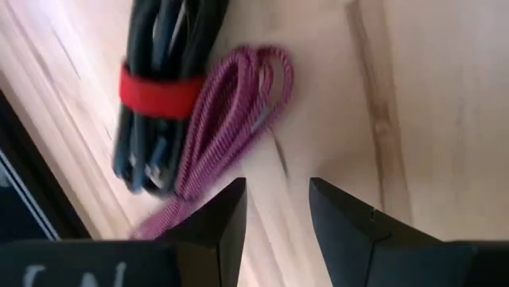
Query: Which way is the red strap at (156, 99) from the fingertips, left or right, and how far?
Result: left: 4.8 cm
